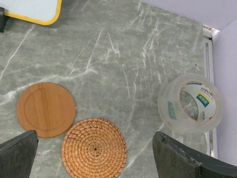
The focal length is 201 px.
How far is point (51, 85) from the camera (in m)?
0.326
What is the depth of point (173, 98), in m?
0.343
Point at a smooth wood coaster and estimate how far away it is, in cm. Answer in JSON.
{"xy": [46, 109], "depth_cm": 31.5}
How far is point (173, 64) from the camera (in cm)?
41.7
